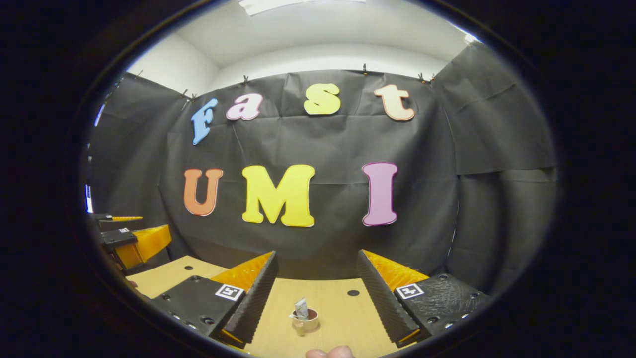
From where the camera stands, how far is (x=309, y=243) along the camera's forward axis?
664 millimetres

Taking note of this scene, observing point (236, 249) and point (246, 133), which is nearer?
point (236, 249)

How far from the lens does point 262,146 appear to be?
0.734m

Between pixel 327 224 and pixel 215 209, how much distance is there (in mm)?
576

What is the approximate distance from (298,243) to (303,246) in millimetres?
29

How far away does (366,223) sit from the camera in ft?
2.133

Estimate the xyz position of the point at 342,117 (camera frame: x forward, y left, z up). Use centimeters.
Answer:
(74.8, -12.0, 38.5)

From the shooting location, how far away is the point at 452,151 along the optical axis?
2.122 ft

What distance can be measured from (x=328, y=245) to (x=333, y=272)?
0.179 metres

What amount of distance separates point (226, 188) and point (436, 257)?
1.173 metres

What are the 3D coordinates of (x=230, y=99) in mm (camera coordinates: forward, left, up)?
(797, 584, 631)

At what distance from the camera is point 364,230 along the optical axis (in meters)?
0.654

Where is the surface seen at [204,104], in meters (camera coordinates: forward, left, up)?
(0.803, 0.837, 0.659)

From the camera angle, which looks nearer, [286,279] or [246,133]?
[286,279]

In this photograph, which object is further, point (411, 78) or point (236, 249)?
point (411, 78)

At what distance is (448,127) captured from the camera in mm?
661

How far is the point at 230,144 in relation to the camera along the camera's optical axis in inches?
29.38

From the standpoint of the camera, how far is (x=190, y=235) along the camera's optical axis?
0.649 m

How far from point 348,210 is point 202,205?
75.1cm

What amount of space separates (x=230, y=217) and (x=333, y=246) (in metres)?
0.517

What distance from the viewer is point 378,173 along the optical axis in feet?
2.200
